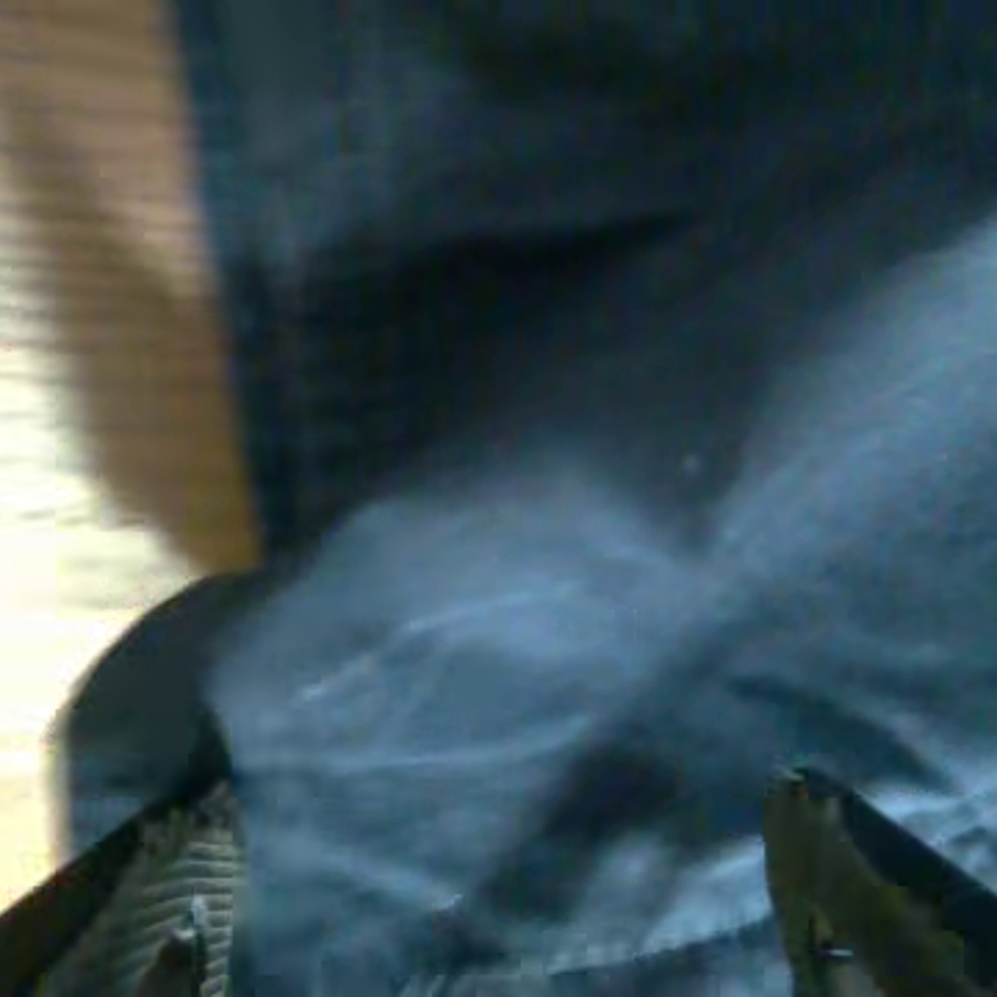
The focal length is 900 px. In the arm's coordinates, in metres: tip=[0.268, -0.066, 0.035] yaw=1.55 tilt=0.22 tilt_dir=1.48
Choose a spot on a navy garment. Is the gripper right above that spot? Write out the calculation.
Navy garment: pixel (970, 566)
Where the gripper would land: (431, 581)
Gap right in the picture ≈ 0.087 m
Gap up in the picture ≈ -0.001 m
Picture right, in the arm's axes = (cos(yaw), sin(yaw)) = (cos(1.55), sin(1.55)) = (0.021, 1.000)
Picture up, in the arm's axes = (-sin(yaw), cos(yaw)) = (-1.000, 0.021)
Move = gap right × picture right + gap up × picture up = 0.087 × (0.021, 1.000) + (-0.001) × (-1.000, 0.021) = (0.003, 0.087) m
Goal = tip + move = (0.268, -0.066) + (0.003, 0.087) = (0.271, 0.021) m
Distance to move = √(0.003² + 0.087²) = 0.087 m
Lined up (within 0.02 m)? 0.087 ≥ 0.02, so no
